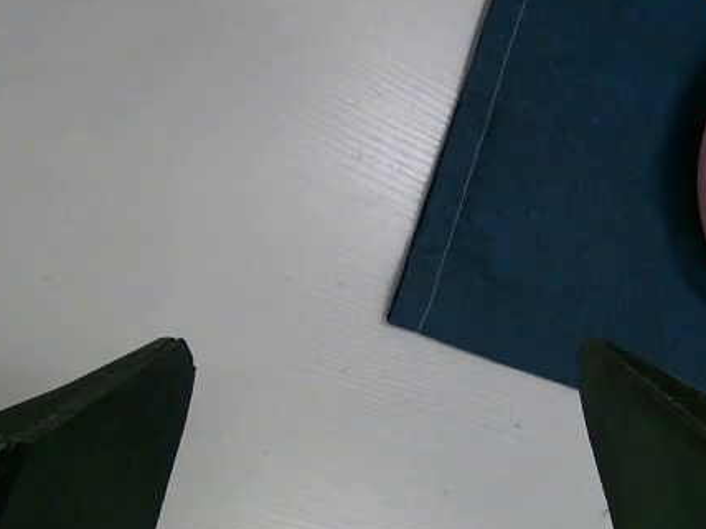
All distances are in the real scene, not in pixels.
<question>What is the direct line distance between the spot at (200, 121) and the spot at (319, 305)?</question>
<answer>Looks like 10.9 centimeters.</answer>
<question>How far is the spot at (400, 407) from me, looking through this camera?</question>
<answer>Maybe 35.2 centimeters.</answer>
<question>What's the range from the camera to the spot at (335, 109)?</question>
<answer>I'd estimate 33.7 centimeters.</answer>
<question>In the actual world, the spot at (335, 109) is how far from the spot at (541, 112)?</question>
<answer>It's about 12.0 centimeters.</answer>
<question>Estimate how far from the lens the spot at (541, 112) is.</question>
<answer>Around 36.4 centimeters.</answer>
